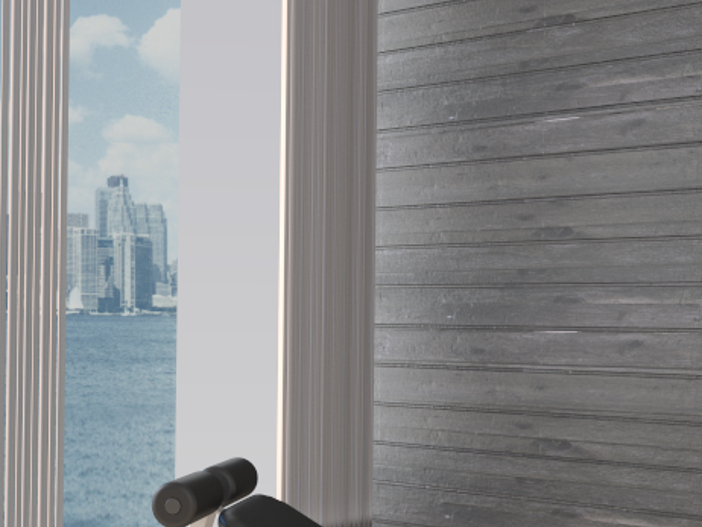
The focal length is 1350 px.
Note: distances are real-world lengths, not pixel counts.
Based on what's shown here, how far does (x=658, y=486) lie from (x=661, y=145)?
3.09 feet

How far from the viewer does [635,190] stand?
3.76 meters

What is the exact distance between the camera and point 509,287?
4.03m

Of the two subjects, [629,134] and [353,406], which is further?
[353,406]

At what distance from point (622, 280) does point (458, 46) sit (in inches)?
36.8

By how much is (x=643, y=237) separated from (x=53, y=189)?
1720mm

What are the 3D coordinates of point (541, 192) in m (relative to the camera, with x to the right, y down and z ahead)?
(0.56, -0.21, 3.97)

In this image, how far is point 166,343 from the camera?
110ft

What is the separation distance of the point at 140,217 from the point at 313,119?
29065 millimetres

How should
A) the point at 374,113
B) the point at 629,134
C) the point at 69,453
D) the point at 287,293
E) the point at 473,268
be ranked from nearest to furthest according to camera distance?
the point at 629,134, the point at 473,268, the point at 287,293, the point at 374,113, the point at 69,453

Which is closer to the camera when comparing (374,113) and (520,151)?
(520,151)

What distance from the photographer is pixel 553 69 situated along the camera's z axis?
3962 mm

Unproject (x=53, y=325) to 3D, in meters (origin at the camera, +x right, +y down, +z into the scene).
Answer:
(-0.88, 0.18, 3.98)

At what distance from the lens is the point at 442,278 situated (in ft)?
13.8

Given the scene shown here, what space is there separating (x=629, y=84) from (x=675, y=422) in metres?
0.95

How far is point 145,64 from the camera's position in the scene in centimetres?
3367

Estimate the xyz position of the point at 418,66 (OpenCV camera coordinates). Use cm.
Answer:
(21, -62, 429)

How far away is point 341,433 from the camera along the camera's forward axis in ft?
16.2

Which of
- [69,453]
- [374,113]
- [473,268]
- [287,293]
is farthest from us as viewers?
[69,453]

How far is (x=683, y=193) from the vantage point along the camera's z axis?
12.0 ft

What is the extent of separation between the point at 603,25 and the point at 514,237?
2.19ft

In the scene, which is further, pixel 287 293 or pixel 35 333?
pixel 287 293

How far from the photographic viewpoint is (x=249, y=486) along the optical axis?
8.72 feet
